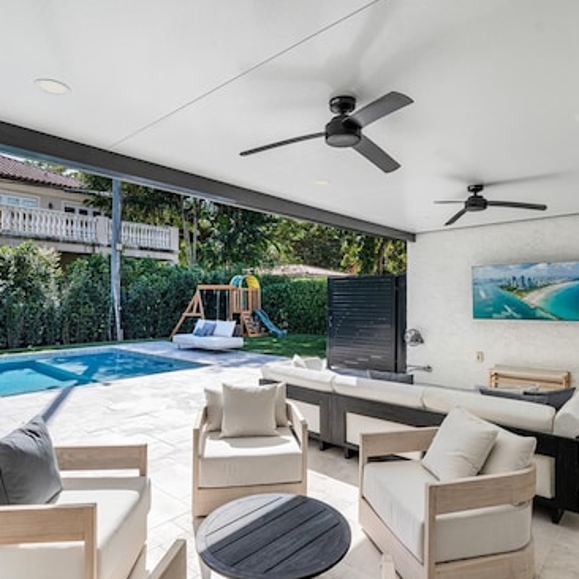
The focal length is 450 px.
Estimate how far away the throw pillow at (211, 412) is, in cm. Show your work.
Endpoints: (212, 388), (215, 431)
True span ≈ 34.3 cm
Span in pixels = sqrt((215 - 212)^2 + (431 - 388)^2) = 43 px
Depth = focal length * true span / span in pixels = 450 * 34.3 / 43 = 359.0 cm
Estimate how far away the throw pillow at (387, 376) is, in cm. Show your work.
Endpoints: (367, 373), (413, 379)
True span ≈ 39.8 cm
Span in pixels = sqrt((413 - 367)^2 + (379 - 373)^2) = 46 px
Depth = focal length * true span / span in pixels = 450 * 39.8 / 46 = 389.3 cm
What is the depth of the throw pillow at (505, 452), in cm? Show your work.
Endpoints: (485, 461), (534, 461)
True span ≈ 26.7 cm
Span in pixels = 534 - 485 = 49 px
Depth = focal length * true span / span in pixels = 450 * 26.7 / 49 = 245.2 cm
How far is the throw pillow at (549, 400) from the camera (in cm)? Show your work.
Endpoints: (523, 395), (575, 390)
True span ≈ 37.8 cm
Span in pixels = sqrt((575 - 523)^2 + (395 - 390)^2) = 52 px
Depth = focal length * true span / span in pixels = 450 * 37.8 / 52 = 327.1 cm
